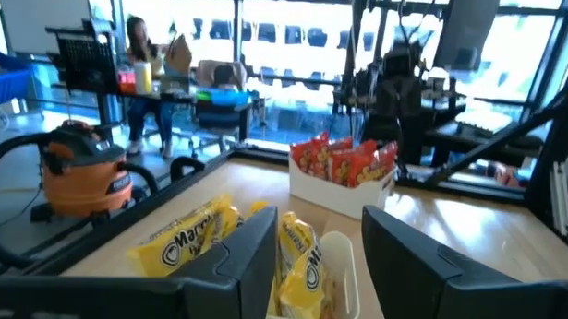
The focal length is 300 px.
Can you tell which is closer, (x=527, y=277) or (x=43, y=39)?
(x=527, y=277)

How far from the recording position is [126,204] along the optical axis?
1931 millimetres

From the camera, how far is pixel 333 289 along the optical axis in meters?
0.298

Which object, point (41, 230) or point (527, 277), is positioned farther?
point (41, 230)

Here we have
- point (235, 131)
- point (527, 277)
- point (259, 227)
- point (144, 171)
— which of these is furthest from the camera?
point (235, 131)

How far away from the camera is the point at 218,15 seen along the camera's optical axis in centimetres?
324.3

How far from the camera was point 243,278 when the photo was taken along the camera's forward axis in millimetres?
61

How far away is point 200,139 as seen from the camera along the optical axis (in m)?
3.431

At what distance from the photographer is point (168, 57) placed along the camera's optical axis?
8.139 ft

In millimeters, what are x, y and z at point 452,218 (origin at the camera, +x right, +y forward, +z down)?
(330, 574, 115)

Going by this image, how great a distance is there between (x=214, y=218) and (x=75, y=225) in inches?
82.71

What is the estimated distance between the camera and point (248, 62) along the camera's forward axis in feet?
10.908

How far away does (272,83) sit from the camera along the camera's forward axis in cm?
329.2

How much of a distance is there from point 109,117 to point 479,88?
366.7 cm

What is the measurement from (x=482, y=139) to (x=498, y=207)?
40.3 centimetres

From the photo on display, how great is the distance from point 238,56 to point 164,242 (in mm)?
3306

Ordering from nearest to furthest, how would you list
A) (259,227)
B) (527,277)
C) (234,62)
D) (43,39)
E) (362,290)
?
(259,227) < (362,290) < (527,277) < (234,62) < (43,39)

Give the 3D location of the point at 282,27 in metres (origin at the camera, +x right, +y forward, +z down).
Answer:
(-0.017, 3.139, -1.384)

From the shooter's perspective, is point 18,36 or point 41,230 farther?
point 18,36

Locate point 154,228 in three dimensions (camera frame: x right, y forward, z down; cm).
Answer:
(-20.1, 46.7, 10.7)

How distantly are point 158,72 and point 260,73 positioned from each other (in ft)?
4.086

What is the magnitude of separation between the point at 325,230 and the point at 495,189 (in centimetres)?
47.3

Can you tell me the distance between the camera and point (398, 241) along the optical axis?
0.247 feet
